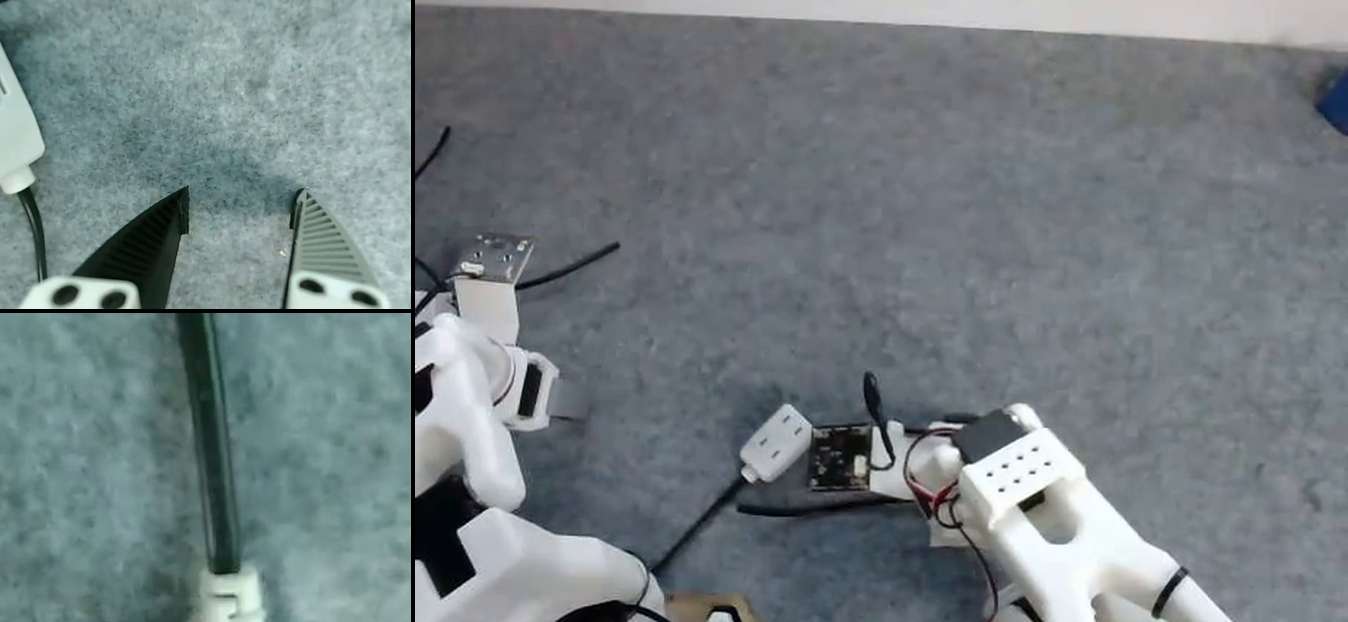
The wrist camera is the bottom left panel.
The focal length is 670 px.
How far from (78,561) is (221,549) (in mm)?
25

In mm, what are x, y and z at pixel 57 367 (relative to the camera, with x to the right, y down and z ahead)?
(-22, -15, 103)

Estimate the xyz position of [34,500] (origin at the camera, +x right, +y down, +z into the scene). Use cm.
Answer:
(-2.8, 0.5, 11.0)

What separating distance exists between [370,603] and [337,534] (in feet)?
0.049

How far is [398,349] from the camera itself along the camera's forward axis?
0.103m

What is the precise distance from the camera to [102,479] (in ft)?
0.359

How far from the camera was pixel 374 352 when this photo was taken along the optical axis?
4.05 inches

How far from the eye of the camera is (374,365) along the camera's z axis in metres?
0.103

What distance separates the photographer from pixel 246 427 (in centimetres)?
10.6

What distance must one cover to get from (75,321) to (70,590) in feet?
0.149

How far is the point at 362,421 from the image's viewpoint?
0.348 ft

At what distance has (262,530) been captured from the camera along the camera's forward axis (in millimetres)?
112

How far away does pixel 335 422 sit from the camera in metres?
0.106

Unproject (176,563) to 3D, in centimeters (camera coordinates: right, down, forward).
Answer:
(-0.5, 1.6, 11.4)

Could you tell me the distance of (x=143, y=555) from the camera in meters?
0.114

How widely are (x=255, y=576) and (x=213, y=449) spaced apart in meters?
0.024
